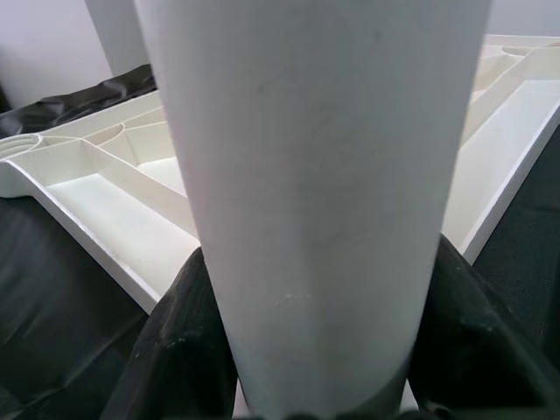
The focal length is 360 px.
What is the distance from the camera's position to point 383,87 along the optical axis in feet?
0.157

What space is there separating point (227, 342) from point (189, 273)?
0.048 feet

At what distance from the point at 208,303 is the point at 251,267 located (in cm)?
1.3

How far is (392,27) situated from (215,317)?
0.051 meters

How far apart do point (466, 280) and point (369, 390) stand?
2.5cm

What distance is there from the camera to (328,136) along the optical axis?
5.1cm

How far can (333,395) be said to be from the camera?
0.060 m

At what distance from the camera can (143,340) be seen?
0.059 meters

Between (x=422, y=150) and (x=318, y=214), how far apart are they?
1.8cm

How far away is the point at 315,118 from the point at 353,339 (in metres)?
0.034

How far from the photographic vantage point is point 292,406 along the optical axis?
2.46 inches

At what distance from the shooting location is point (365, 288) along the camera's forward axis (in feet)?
0.173

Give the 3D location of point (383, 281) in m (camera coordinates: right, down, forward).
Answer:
(0.015, 0.011, 0.053)

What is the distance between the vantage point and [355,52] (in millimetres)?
45

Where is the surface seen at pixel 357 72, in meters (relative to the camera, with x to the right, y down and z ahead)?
(0.010, -0.018, 0.047)

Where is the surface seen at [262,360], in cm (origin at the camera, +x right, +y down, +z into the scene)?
(-0.3, 2.7, 6.1)

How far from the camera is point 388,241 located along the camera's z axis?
0.053 m

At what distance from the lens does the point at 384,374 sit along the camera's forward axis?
0.060 metres
